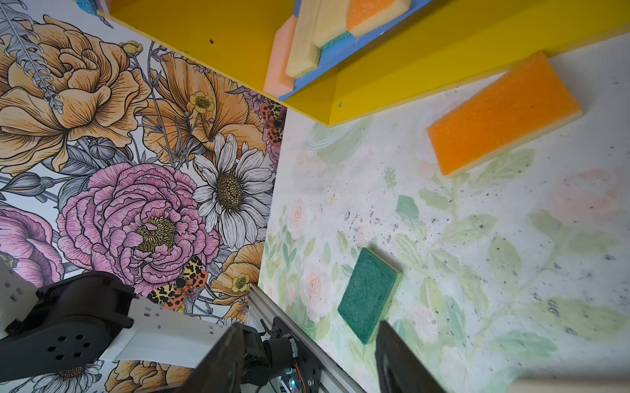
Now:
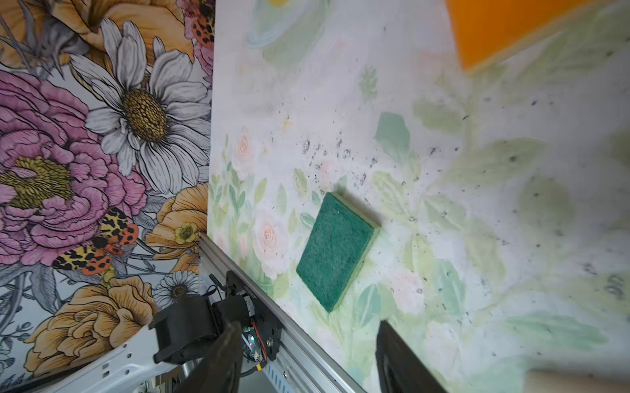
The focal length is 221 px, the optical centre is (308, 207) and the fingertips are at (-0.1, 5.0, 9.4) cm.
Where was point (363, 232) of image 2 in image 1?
[389, 275]
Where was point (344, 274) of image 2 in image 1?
[376, 309]
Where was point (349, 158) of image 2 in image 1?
[378, 224]
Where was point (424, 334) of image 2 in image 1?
[440, 359]
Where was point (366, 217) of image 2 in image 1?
[391, 265]
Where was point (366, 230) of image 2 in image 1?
[391, 274]
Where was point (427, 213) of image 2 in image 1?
[434, 262]
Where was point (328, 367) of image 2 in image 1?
out of view
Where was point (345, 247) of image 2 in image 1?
[377, 287]
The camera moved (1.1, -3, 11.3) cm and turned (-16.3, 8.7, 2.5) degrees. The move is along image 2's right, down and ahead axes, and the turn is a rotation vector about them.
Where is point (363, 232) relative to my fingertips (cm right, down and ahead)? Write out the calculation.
Same point in image 1: (389, 275)
Lens distortion: small, but non-square pixels can throw off triangulation
Depth by eye ~ 22.0 cm
Right of the camera ~ 5.5 cm
Down from the camera ~ 2.3 cm
From the fingertips = (right, down, depth) - fingertips = (5.5, 2.3, 22.0) - (-0.1, 5.0, 9.4) = (5.6, -2.7, 12.6) cm
Between the fingers? no
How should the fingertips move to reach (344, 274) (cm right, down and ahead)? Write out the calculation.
Same point in image 1: (376, 309)
Lens distortion: small, but non-square pixels can throw off triangulation
Depth by eye ~ 24.1 cm
Right of the camera ~ 3.9 cm
Down from the camera ~ 6.8 cm
From the fingertips = (right, down, depth) - fingertips = (3.9, 6.8, 24.1) - (-0.1, 5.0, 9.4) = (4.0, 1.8, 14.7) cm
Between the fingers? no
